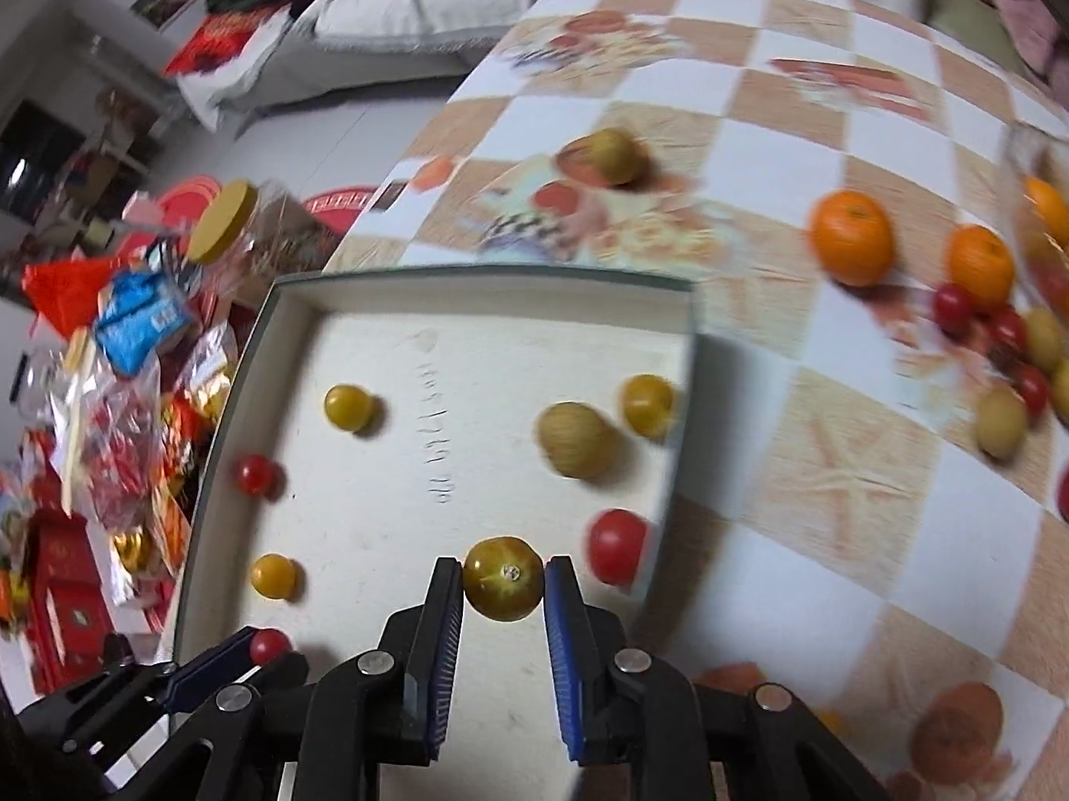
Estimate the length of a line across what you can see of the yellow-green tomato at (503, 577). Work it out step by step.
Real span ≈ 2.3 cm
Edges: (503, 536), (503, 622)
Span in pixels = 622 − 536 = 86 px
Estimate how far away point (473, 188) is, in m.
0.23
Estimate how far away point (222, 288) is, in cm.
44.2
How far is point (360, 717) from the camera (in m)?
0.06
